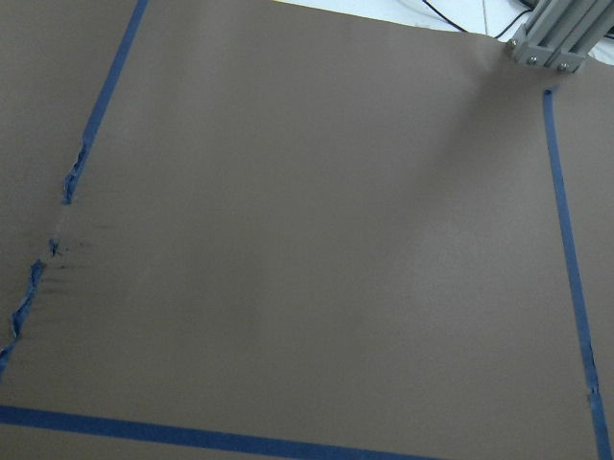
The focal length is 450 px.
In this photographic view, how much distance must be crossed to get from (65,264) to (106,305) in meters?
0.043

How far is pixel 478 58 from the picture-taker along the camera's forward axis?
0.447 metres

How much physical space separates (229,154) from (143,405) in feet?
0.643

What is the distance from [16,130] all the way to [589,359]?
47.0 centimetres

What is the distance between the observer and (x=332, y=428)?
28.7cm

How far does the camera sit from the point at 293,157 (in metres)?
0.371

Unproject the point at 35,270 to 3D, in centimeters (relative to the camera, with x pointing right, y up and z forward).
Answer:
(-18.7, -2.6, 30.5)

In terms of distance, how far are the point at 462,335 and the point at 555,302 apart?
8.6 cm

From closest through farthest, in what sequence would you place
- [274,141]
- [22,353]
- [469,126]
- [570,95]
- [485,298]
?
[22,353] < [485,298] < [274,141] < [469,126] < [570,95]

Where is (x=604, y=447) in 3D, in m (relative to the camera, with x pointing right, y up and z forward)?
(0.204, -0.147, 0.304)

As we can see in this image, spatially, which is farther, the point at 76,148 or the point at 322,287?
the point at 76,148

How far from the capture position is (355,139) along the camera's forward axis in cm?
38.7

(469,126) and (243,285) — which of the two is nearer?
(243,285)

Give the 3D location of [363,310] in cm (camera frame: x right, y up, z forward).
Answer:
(4.0, -5.6, 32.3)

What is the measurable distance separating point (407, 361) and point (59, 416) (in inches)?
8.85

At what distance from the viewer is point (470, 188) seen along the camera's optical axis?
0.381 m

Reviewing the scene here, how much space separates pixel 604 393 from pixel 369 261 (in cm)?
19.3

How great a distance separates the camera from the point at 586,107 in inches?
17.31

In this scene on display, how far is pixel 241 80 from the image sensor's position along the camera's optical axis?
398mm

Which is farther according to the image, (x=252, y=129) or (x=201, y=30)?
(x=201, y=30)

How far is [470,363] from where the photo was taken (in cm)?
31.6

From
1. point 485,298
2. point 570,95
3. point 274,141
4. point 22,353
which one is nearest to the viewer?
point 22,353

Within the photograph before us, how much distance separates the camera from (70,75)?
37.7 cm
